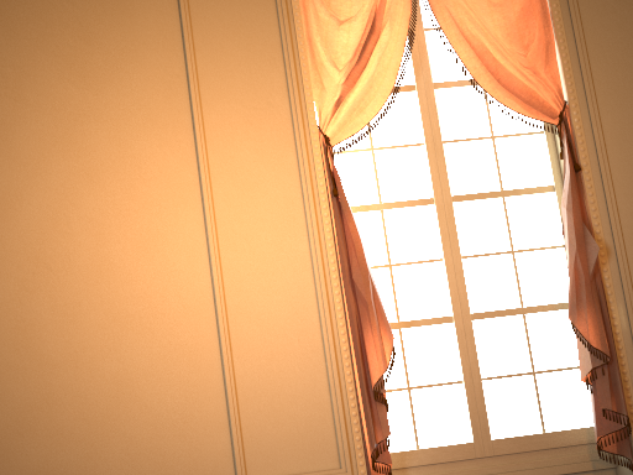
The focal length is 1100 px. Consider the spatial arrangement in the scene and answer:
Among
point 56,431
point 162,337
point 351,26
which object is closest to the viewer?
point 56,431

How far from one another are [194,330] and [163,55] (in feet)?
4.36

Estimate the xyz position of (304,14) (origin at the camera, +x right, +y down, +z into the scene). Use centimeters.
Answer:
(-6, -113, 560)

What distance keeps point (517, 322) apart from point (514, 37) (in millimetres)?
1475

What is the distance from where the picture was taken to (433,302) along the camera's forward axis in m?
5.64

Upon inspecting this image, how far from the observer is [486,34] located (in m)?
5.74

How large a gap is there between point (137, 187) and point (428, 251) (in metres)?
1.60

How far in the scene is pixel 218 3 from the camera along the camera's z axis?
17.8 ft

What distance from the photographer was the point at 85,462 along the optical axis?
449cm

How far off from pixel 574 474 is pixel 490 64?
210 centimetres

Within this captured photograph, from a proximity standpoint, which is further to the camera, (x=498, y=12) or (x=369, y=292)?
(x=498, y=12)

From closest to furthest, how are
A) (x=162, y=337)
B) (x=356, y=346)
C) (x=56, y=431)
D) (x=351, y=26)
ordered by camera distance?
(x=56, y=431) → (x=162, y=337) → (x=356, y=346) → (x=351, y=26)

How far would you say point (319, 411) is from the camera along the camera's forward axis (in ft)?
16.9

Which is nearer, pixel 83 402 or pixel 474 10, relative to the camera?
pixel 83 402

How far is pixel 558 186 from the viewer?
5.85 meters

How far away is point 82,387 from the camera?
4555 mm

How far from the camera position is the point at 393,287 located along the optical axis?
563 centimetres

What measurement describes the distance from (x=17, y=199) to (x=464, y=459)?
2.53 metres

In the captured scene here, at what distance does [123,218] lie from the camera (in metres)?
4.88

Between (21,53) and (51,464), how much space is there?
1.77 meters

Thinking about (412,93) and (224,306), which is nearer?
(224,306)

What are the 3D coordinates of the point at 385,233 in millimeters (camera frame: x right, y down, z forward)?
(350, -22, 5677)

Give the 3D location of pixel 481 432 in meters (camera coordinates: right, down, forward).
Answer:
(0.82, 0.97, 5.52)
